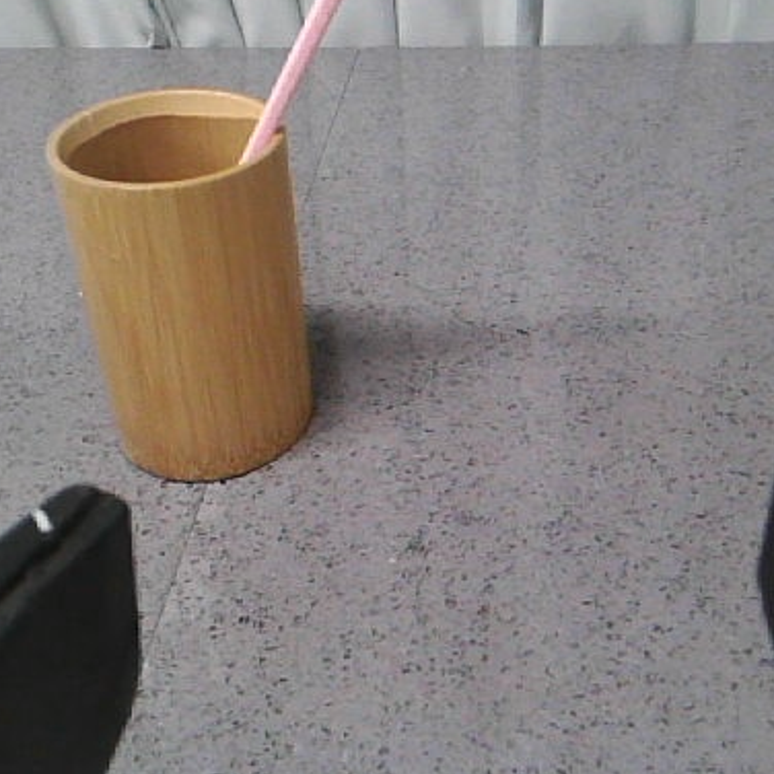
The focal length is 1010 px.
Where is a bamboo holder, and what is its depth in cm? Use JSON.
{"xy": [186, 287], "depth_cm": 34.6}
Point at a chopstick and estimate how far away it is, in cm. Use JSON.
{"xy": [315, 27], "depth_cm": 33.5}
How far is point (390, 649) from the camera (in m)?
0.330
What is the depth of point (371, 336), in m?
0.471
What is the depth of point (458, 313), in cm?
48.4
